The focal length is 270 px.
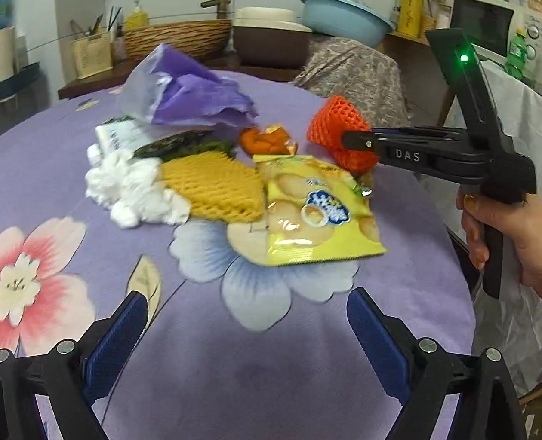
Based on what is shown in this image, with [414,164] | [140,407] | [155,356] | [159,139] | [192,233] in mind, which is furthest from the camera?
[159,139]

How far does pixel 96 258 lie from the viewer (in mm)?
164

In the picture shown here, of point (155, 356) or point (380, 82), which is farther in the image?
point (380, 82)

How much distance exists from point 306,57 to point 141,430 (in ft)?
2.801

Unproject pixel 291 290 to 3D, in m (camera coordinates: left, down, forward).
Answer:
(-0.014, 0.046, 0.170)

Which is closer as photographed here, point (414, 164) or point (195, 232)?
point (414, 164)

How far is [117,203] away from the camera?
0.187 m

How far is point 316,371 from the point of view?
5.17 inches

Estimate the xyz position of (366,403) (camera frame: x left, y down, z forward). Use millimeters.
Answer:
(-57, 104, 117)

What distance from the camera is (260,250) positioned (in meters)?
0.192

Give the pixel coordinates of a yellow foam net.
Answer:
(212, 188)

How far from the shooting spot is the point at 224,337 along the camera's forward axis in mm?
141

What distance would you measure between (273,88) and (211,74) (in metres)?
0.212

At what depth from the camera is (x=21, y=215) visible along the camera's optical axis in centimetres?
17.6

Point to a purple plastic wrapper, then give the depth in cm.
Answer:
(186,90), 20.3 cm

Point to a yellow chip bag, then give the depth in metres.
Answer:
[315, 214], 0.200 metres

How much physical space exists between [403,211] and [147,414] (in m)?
0.270

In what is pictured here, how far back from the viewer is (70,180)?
22.1cm

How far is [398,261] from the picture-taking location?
0.647 feet

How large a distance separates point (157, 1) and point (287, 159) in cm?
113.2

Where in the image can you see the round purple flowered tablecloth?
(204, 382)
